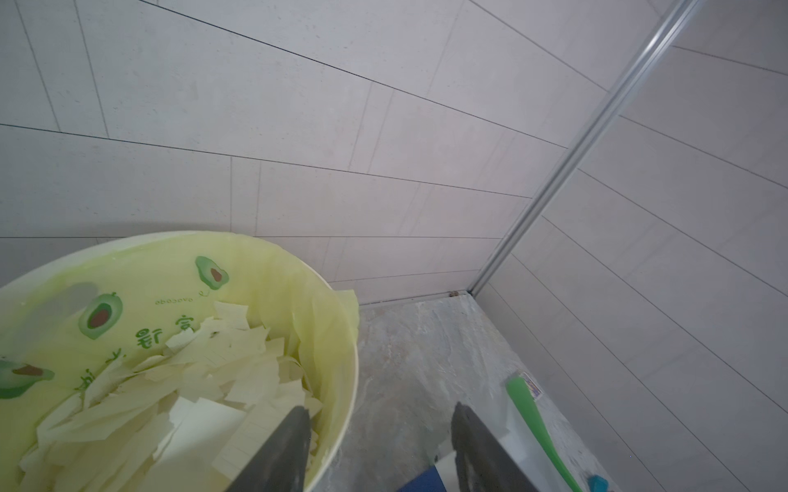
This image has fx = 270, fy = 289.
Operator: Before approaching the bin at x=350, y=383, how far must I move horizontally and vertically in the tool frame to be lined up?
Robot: 2.8 cm to the left, then 10.9 cm down
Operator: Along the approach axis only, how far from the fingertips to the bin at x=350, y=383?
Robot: 10.4 cm
